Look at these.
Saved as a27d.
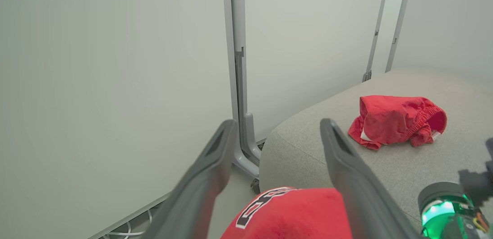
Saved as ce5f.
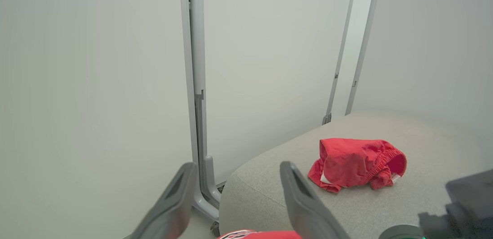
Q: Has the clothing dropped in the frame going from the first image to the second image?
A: yes
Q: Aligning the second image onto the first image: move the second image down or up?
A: up
